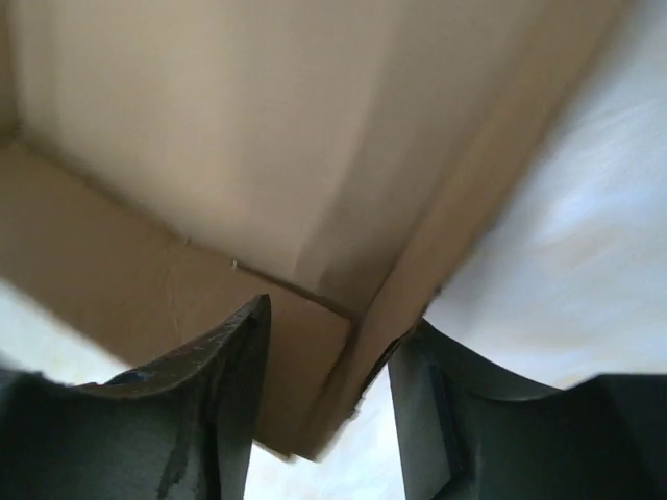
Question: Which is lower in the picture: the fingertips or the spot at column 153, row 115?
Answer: the fingertips

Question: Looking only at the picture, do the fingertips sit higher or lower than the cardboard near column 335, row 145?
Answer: lower

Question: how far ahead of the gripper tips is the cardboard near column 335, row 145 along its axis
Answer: 34 millimetres

